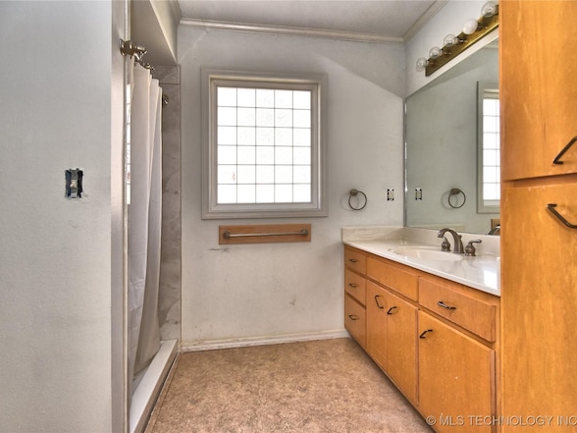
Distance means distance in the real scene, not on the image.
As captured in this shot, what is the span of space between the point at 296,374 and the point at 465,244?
1.38 metres

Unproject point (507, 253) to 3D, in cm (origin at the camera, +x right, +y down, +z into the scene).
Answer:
(71, 12, 96)

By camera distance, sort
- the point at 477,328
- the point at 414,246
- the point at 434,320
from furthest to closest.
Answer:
the point at 414,246, the point at 434,320, the point at 477,328

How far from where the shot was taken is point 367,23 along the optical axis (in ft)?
7.79

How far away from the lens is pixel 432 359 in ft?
4.46

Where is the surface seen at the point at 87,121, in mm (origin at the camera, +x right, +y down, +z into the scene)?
(-724, -344, 1122)

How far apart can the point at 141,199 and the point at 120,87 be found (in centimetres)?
63

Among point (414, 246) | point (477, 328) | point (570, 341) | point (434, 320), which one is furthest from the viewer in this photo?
point (414, 246)

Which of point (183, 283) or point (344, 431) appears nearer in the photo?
point (344, 431)

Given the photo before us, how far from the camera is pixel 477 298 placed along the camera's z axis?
1.09m

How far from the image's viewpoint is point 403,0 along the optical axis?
6.94 feet

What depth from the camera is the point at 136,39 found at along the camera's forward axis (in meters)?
1.96

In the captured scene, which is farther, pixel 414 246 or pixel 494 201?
pixel 414 246

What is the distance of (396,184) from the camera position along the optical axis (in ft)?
8.58

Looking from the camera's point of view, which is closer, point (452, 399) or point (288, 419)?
point (452, 399)

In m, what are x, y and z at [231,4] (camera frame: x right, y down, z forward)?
(-0.40, -1.50, 2.17)

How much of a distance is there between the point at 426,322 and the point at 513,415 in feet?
1.58

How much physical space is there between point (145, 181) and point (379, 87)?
201 centimetres

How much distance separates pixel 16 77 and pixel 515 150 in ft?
5.58

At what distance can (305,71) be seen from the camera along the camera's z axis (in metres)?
2.49

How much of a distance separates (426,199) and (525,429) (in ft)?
5.48

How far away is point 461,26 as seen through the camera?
76.4 inches

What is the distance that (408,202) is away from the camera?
259 cm
